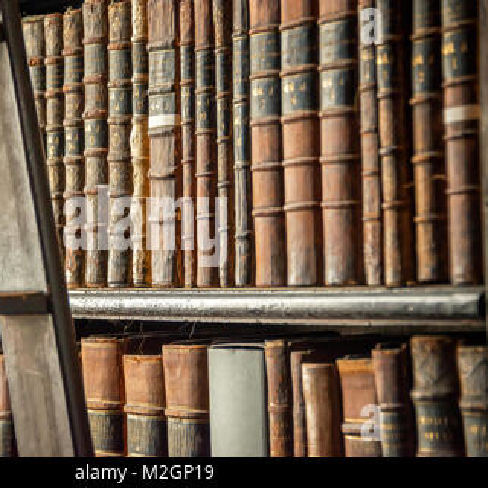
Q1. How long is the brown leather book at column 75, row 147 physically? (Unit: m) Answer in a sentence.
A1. It's about 0.26 meters long.

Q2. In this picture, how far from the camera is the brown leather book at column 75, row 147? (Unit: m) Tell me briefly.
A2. About 1.36 meters from the camera.

